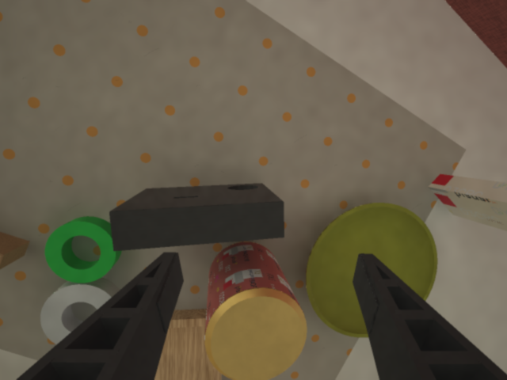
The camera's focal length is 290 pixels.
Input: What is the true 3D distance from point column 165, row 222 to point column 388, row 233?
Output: about 0.25 m
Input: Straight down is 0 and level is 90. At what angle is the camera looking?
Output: about 11°
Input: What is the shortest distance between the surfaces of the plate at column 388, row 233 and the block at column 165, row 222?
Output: about 0.06 m
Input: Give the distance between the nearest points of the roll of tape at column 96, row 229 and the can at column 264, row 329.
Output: about 0.09 m
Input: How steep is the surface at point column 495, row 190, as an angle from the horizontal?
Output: about 90°
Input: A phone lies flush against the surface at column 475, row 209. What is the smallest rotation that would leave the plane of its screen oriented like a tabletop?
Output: about 90°
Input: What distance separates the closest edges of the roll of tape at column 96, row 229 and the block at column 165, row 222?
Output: about 0.03 m
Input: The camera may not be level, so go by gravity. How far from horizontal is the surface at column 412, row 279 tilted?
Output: about 25°
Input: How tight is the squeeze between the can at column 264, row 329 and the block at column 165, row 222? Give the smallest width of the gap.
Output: about 0.03 m
